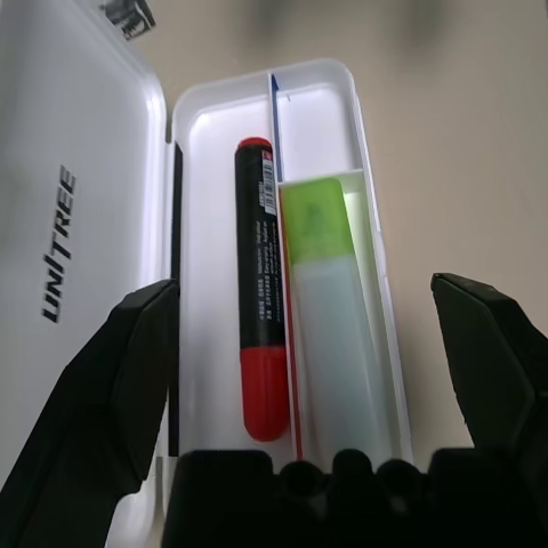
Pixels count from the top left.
Prompt: is the red marker thinner than 1.5in across
Response: Yes

Prompt: How far away does the red marker sit from the point where this was shot, in inches? Digits only.
Response: 6.7

Prompt: I need the length of the red marker. Use inches. Digits only.
Response: 4.9

